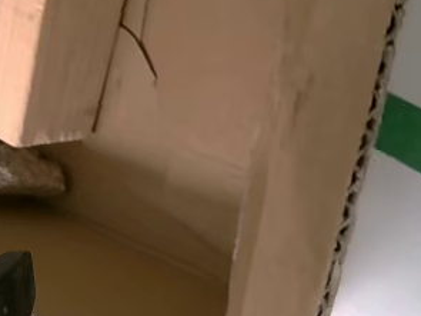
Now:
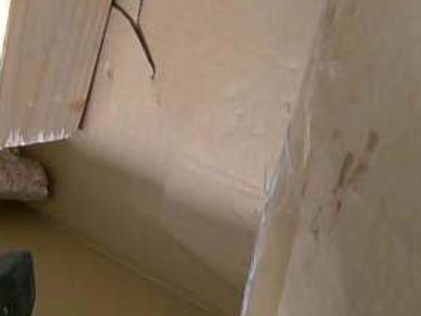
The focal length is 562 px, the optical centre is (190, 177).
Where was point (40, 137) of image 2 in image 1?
[61, 138]
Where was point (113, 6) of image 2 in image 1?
[120, 26]
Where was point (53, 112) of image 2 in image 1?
[72, 116]
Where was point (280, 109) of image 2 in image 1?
[261, 103]
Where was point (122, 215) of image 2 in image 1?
[130, 202]
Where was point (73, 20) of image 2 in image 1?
[88, 38]
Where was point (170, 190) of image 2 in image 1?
[172, 178]
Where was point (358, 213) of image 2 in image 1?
[304, 122]
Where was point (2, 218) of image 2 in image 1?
[25, 210]
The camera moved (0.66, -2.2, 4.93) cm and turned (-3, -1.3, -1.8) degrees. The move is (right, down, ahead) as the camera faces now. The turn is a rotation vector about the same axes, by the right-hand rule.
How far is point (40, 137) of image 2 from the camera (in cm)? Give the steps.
Same point in image 1: (61, 138)
Lens distortion: small
Without the rotation = (61, 138) rotated by (3, 1.3, 1.8) degrees = (75, 105)
Shift in x = 75 − 40 = 35 px
Pixels from centre = 75 − 190 = -115 px
Depth = (focal length × move right − pixels from centre × move ahead) ÷ shift = (562 × 0.66 − (-115) × 4.93) ÷ 35 = (370.92 − (-566.95)) ÷ 35 = 937.87 ÷ 35 = 26.8 cm
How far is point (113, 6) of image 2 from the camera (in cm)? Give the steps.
Same point in image 1: (120, 26)
Lens distortion: small
Without the rotation = (120, 26) rotated by (3, 1.3, 1.8) degrees = (137, -8)
Shift in x = 137 − 113 = 24 px
Pixels from centre = 137 − 190 = -53 px
Depth = (focal length × move right − pixels from centre × move ahead) ÷ shift = (562 × 0.66 − (-53) × 4.93) ÷ 24 = (370.92 − (-261.29)) ÷ 24 = 632.21 ÷ 24 = 26.3 cm
